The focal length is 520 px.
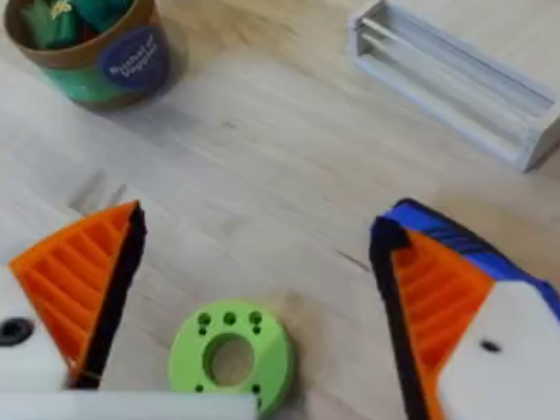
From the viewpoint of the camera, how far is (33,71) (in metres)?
0.56

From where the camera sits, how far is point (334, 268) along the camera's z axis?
40.3 cm

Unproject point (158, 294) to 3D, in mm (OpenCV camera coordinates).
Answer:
(-98, 68, 417)

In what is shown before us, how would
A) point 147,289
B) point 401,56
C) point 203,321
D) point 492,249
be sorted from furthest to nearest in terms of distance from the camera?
1. point 401,56
2. point 147,289
3. point 203,321
4. point 492,249

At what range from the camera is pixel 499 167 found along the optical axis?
41.8 cm

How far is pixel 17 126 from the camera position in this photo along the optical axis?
0.53 m

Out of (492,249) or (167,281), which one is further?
(167,281)

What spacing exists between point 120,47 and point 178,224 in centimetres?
16.2

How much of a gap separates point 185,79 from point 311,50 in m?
0.13

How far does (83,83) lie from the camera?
457 millimetres

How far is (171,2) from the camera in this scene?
0.57 metres

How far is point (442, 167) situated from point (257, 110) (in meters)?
0.17

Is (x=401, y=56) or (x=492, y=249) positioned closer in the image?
(x=492, y=249)

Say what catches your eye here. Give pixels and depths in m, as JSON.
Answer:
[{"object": "green disc", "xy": [228, 360], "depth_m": 0.382}]

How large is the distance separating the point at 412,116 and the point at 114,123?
0.926 feet

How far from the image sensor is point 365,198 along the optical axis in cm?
42.5

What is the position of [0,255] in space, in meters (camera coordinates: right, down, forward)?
(-0.253, 0.042, 0.459)

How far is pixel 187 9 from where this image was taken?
56.2 centimetres
